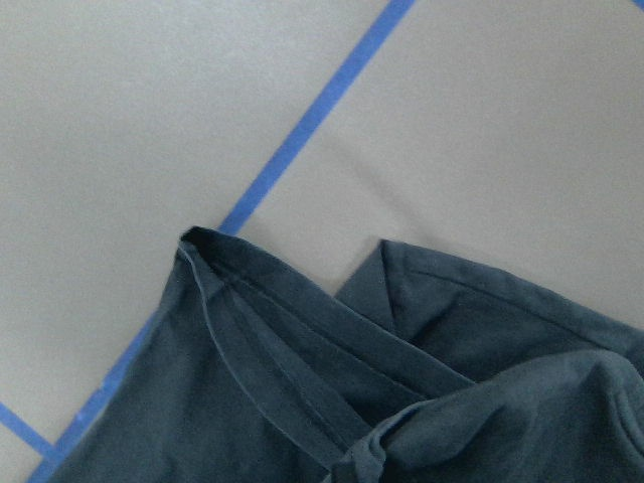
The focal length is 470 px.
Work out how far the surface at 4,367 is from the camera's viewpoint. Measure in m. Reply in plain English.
It's about 0.272 metres away.
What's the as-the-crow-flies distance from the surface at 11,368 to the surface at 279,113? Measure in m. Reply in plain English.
About 0.215 metres apart.
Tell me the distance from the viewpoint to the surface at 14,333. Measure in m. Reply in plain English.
It's about 0.269 metres away.
